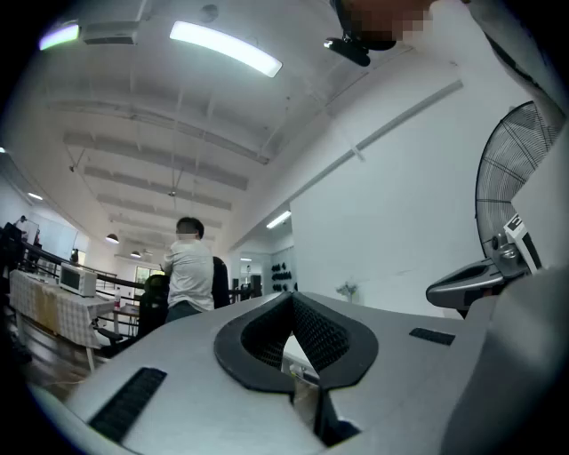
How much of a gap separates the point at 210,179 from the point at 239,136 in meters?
1.356

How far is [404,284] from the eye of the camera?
0.633 m

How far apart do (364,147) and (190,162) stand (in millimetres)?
3336

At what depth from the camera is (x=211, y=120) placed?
1.674 m

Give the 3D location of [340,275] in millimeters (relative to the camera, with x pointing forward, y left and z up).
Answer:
(1022, -425, -395)

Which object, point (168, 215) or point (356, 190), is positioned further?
point (168, 215)

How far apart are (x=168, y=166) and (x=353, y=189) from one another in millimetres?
3625

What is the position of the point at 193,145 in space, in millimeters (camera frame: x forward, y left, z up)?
(2109, 1884, 1628)

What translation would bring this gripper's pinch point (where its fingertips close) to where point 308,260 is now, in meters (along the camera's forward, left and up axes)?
(1.215, -0.204, -0.292)

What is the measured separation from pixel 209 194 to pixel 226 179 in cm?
89.4

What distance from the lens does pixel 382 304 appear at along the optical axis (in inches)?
27.80

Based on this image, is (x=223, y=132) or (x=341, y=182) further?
(x=223, y=132)

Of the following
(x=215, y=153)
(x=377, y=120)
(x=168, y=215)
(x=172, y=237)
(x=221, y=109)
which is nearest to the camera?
(x=377, y=120)

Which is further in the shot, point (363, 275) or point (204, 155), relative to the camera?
point (204, 155)

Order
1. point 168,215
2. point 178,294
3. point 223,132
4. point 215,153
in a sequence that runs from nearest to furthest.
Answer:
point 178,294
point 223,132
point 215,153
point 168,215

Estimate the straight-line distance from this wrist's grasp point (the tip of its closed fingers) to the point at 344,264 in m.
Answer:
1.036

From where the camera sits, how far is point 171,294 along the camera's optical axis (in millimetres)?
705

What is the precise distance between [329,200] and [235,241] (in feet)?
9.202

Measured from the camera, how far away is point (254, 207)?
264.7cm

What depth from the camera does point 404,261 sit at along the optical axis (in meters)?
0.666

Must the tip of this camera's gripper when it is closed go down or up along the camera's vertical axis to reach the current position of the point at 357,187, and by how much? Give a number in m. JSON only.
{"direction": "up", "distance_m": 0.380}

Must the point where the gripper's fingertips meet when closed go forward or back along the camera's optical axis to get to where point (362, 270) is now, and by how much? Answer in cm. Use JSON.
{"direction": "forward", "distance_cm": 77.4}

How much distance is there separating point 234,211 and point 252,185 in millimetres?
1399

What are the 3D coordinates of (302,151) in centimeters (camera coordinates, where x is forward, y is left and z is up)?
(167.5, -20.0, 102.2)

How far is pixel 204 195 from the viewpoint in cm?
350.9

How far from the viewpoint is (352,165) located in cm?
109.9

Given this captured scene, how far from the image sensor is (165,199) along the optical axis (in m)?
3.153
